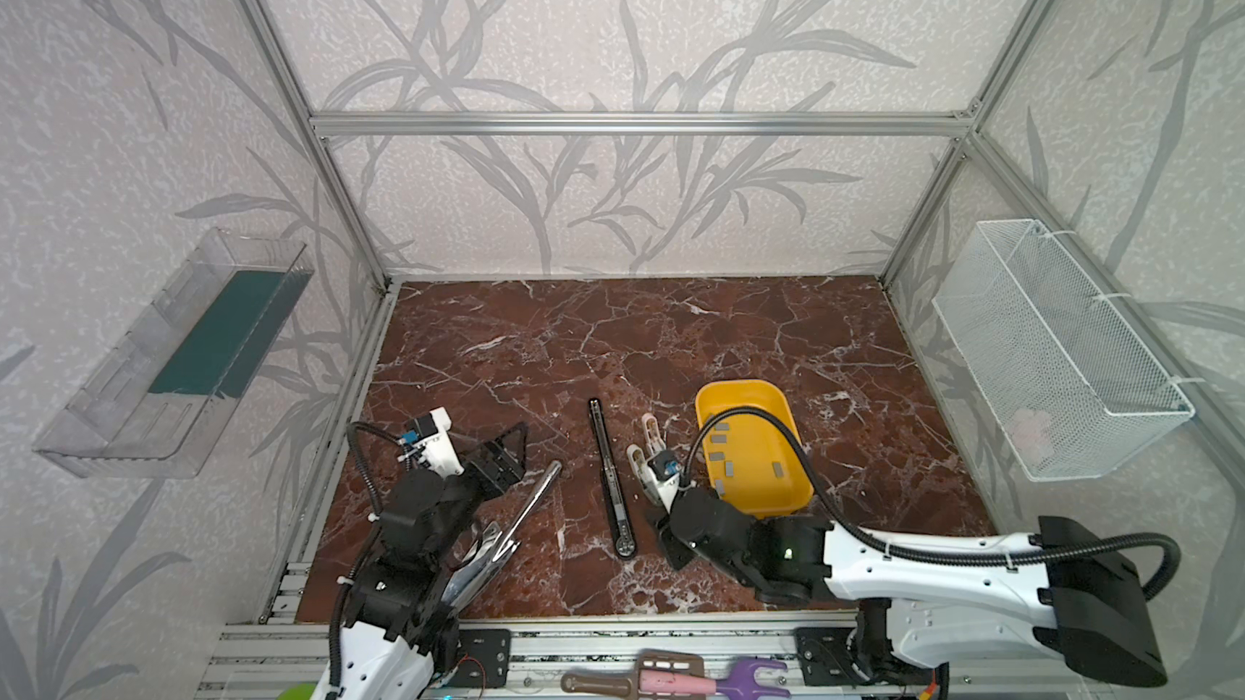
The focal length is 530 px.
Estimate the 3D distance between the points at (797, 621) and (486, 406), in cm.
67.5
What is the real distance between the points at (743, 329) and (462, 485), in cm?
69.4
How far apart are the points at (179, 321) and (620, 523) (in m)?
0.682
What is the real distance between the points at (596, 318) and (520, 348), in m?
0.180
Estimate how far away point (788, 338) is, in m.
1.136
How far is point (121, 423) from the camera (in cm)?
62.0
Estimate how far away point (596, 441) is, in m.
0.955
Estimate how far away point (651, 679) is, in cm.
71.0
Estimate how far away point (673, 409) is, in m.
1.023
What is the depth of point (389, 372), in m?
1.074
